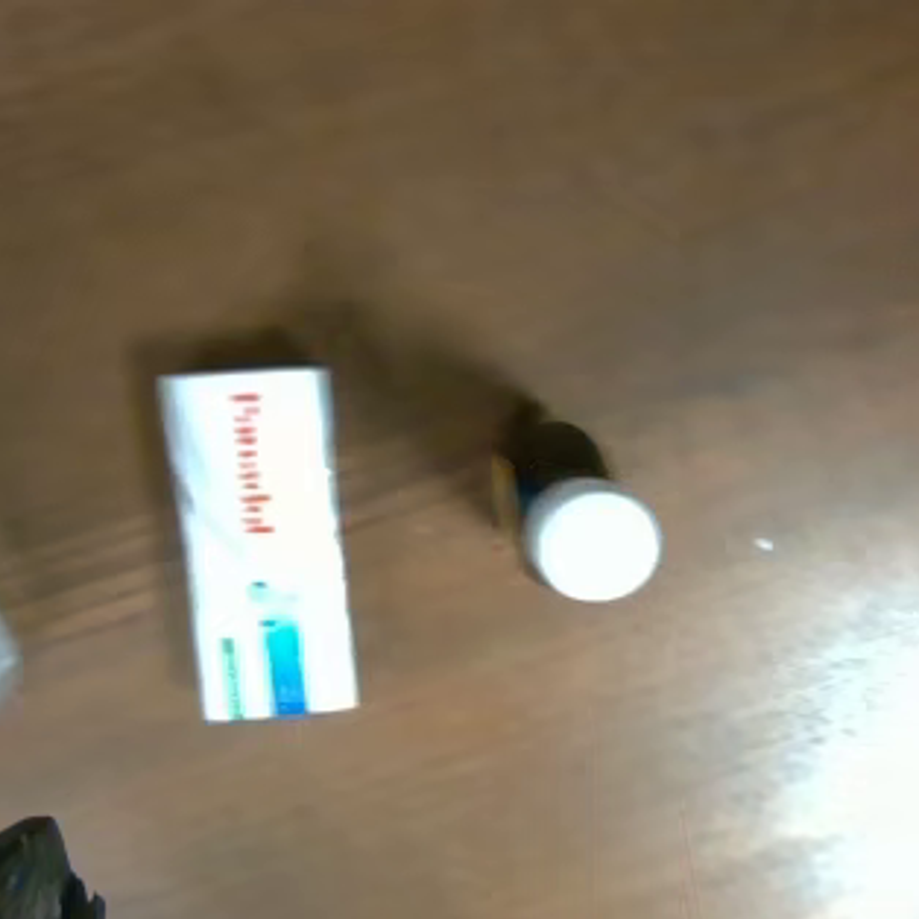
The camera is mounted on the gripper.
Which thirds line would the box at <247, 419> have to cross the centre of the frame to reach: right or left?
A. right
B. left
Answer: A. right
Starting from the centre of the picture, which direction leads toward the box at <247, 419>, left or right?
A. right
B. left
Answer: B. left
